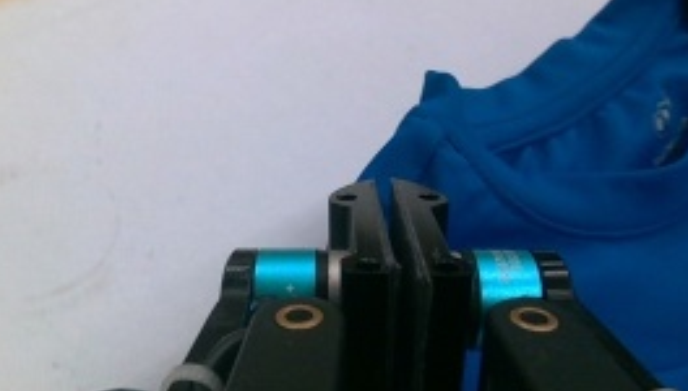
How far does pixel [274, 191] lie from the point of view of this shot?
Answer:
19.3 centimeters
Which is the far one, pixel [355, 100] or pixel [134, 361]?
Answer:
pixel [355, 100]
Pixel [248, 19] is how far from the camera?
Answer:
25.2 centimeters
